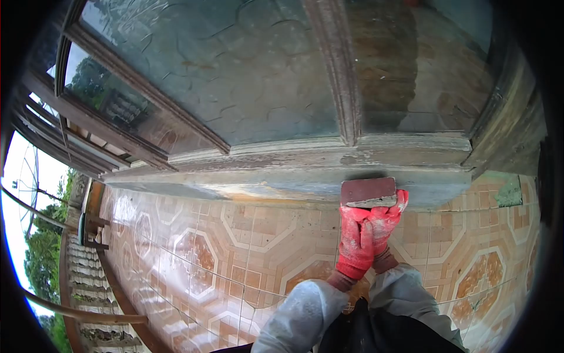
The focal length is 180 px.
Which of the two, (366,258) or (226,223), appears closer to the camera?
(366,258)

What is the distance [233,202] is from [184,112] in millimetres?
512

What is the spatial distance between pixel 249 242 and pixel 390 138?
1.838ft

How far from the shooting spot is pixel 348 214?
0.315 m

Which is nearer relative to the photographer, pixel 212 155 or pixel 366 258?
pixel 366 258

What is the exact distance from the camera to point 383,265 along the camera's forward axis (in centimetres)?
31.0

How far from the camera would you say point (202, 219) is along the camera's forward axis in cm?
75.0

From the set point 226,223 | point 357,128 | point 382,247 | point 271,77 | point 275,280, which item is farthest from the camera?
point 226,223

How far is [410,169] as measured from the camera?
0.263 m

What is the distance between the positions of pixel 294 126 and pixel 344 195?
0.479 feet

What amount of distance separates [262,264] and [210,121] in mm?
497

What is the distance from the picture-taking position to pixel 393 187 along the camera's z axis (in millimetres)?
255

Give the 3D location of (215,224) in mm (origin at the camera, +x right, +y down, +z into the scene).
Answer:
(-261, 180, 714)

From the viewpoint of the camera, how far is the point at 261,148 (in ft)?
0.945

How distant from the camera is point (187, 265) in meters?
0.712

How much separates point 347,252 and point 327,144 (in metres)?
0.215

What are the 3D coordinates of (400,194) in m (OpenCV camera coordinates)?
(0.209, 0.021, 0.255)

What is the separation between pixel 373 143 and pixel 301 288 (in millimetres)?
311

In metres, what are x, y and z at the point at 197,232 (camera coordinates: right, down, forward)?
(-0.362, 0.230, 0.744)

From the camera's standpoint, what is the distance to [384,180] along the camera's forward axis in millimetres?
266

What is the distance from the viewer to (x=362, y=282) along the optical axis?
1.411ft

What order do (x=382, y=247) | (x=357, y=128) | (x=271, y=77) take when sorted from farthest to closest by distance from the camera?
(x=382, y=247)
(x=357, y=128)
(x=271, y=77)

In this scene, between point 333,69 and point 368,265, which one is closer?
point 333,69
